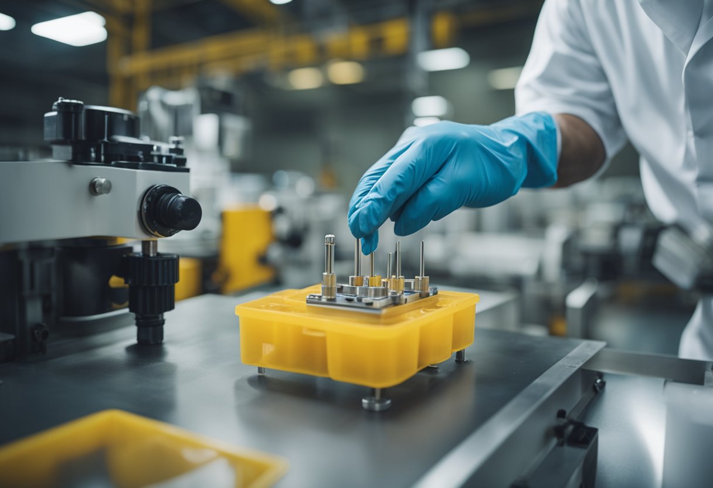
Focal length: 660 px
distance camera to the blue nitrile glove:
70.7 cm
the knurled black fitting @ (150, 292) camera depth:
68.3 cm
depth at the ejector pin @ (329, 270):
58.7 cm
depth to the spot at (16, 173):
56.8 cm
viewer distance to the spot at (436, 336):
56.9 cm
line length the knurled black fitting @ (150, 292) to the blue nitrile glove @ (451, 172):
34.1 cm
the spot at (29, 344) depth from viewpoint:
65.8 cm
